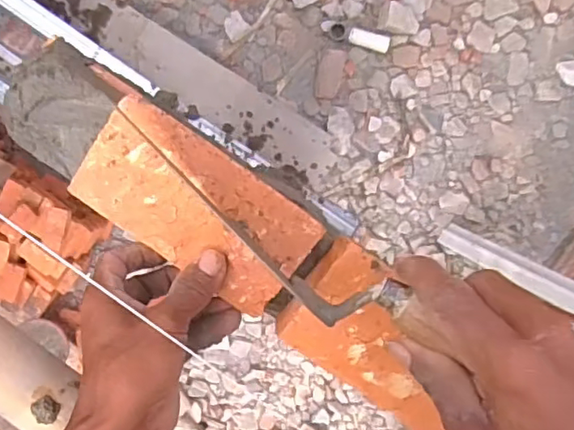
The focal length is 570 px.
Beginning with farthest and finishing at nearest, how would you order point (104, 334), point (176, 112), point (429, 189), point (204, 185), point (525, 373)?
point (429, 189), point (176, 112), point (204, 185), point (104, 334), point (525, 373)

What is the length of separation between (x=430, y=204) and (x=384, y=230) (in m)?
0.198

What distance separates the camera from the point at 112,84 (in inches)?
16.84

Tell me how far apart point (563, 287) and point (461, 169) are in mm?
677

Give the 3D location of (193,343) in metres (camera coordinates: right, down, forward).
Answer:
(-0.065, 0.089, 0.384)

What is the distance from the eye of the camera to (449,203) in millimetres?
2422

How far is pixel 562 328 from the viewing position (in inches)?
11.20

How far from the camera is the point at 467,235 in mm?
2328

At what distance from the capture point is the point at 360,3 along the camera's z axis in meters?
2.364

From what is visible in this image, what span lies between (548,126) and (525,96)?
0.460 feet

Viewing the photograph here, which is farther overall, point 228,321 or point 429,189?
point 429,189

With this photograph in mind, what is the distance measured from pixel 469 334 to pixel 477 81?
2.301 metres

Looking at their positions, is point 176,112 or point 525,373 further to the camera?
point 176,112

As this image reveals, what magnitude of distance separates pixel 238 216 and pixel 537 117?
2.299 m

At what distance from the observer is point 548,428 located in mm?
272

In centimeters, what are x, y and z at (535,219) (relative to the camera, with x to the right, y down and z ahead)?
(91.5, 2.8, 243.2)

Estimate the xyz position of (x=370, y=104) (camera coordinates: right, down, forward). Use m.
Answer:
(0.303, -0.424, 2.411)

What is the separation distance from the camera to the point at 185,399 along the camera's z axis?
2.425m

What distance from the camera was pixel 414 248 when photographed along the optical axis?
2444 millimetres

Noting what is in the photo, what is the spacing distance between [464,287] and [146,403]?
0.584 ft

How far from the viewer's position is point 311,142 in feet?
7.668

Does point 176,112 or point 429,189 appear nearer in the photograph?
point 176,112

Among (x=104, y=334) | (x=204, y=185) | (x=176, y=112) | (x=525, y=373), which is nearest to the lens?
(x=525, y=373)
